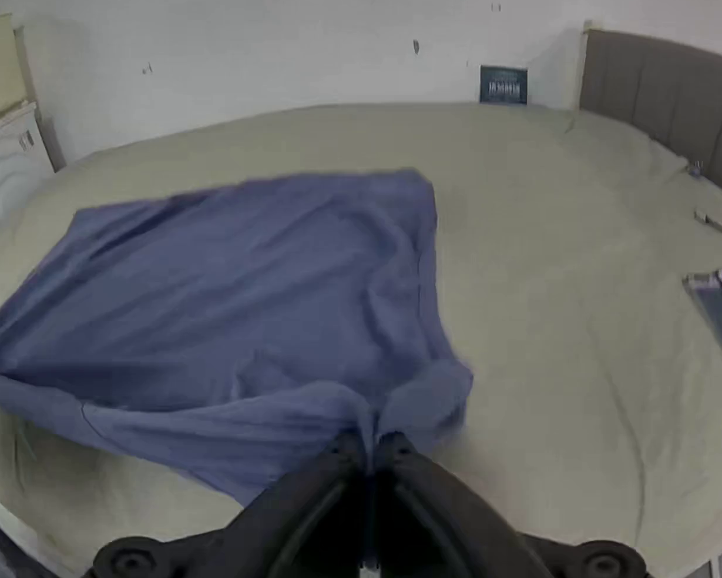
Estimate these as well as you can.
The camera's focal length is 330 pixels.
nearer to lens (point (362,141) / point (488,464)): point (488,464)
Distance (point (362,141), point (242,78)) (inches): 27
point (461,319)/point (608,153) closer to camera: point (461,319)
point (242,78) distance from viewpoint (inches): 38
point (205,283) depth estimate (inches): 11
